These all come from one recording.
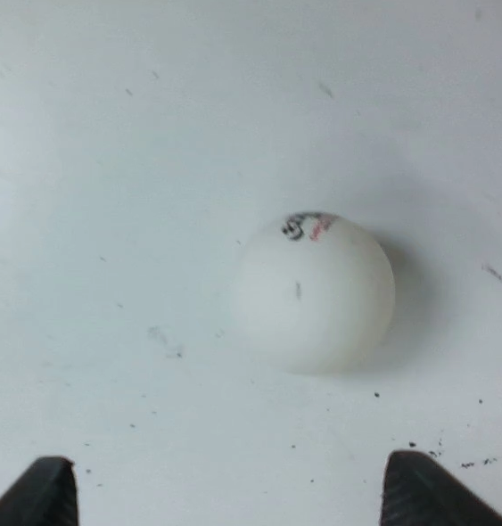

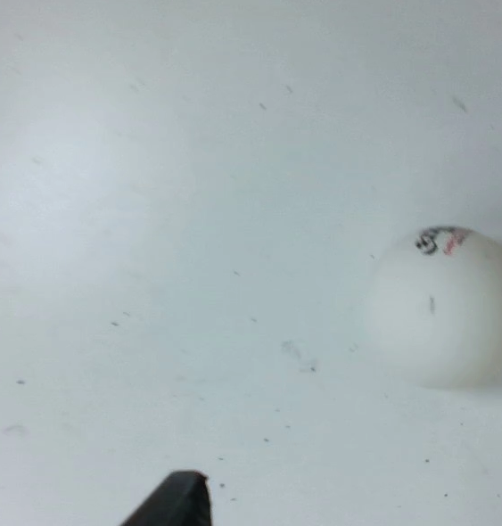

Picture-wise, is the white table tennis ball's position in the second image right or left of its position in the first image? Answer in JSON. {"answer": "right"}
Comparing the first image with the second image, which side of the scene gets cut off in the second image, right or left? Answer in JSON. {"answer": "right"}
